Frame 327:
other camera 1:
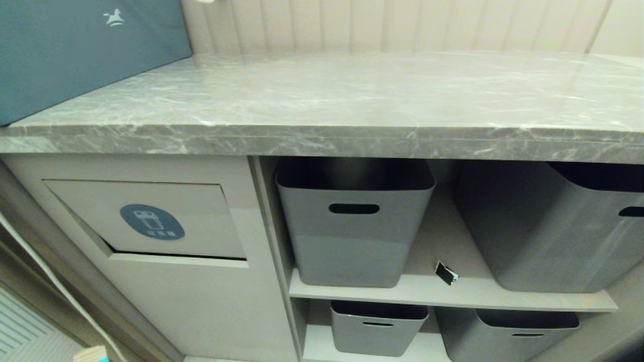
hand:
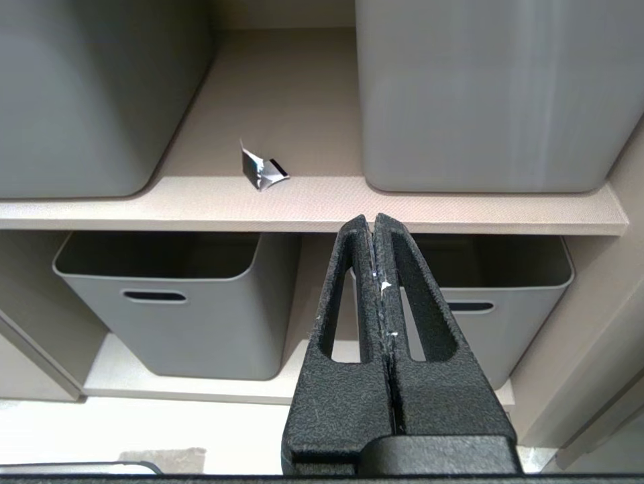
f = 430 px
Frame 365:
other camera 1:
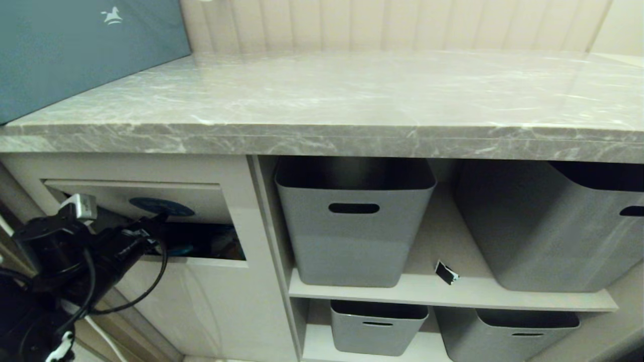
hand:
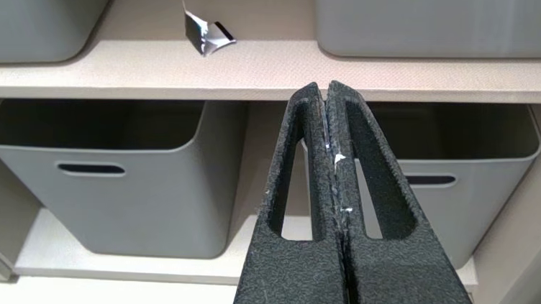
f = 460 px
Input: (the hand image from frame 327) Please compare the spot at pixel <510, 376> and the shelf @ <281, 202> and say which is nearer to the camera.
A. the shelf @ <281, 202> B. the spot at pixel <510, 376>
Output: A
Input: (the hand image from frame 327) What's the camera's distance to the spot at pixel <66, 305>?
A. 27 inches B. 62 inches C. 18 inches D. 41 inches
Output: A
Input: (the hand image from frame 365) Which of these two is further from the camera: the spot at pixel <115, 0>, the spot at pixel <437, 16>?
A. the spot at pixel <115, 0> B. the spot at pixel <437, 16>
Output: A
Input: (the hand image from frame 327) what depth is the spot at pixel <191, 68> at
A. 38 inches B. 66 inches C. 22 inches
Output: C
